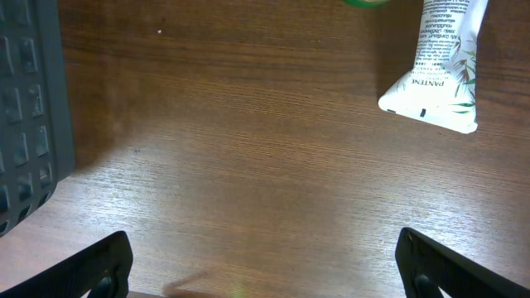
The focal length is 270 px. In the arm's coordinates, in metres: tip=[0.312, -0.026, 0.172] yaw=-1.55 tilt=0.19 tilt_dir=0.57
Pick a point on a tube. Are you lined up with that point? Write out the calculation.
Tube: pixel (431, 95)
Spot straight below the gripper: (283, 130)
Gap right in the image: about 0.115 m
Gap up in the image: about 0.042 m
Image right, in the arm's axes = (cos(yaw), sin(yaw)) = (cos(-1.55), sin(-1.55)) = (0.021, -1.000)
Image up, in the arm's axes = (-sin(yaw), cos(yaw)) = (1.000, 0.021)
Move = gap right * image right + gap up * image up = 0.115 * (0.021, -1.000) + 0.042 * (1.000, 0.021) = (0.044, -0.114) m
Goal = tip + move = (0.312, -0.026) + (0.044, -0.114) = (0.356, -0.140) m
Length of the move = sqrt(0.044^2 + (-0.114)^2) = 0.122 m
Lined up (within 0.02 m)? 0.122 >= 0.02, so no
